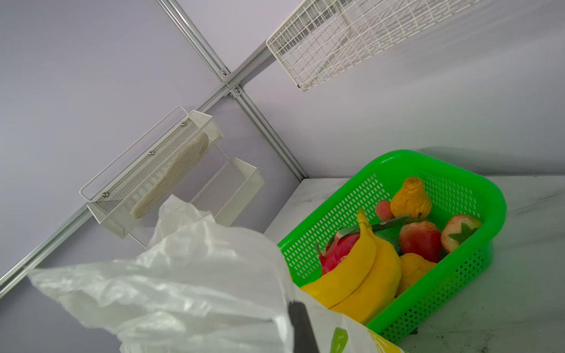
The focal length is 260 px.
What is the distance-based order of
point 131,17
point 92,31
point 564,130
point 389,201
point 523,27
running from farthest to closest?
point 131,17 → point 92,31 → point 389,201 → point 564,130 → point 523,27

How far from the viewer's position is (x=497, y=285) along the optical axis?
0.331 metres

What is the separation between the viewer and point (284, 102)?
0.728 metres

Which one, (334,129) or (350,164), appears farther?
(350,164)

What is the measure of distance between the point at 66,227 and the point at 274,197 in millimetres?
556

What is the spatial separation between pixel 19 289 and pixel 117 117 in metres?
0.415

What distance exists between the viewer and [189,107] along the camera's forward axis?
2.505ft

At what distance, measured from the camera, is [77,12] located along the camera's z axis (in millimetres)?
630

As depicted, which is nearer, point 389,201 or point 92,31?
point 389,201

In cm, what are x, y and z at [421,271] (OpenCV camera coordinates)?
(18.1, 11.6, 34.3)

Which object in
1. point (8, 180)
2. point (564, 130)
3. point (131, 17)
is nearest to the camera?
point (564, 130)

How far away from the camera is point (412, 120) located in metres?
0.494

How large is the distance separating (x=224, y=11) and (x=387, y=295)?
652 millimetres

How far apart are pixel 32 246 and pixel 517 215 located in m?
0.922

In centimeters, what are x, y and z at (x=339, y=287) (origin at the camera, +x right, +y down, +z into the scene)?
(7.3, 13.2, 33.7)

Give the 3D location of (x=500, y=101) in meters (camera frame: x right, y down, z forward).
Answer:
(0.319, -0.103, 0.373)

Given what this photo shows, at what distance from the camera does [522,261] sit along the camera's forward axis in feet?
1.083

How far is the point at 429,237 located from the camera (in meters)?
0.385

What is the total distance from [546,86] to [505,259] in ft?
0.711

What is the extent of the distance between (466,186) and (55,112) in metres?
0.836

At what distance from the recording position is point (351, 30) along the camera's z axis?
1.336ft

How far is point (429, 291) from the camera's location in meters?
0.294

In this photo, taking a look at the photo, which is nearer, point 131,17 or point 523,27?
point 523,27
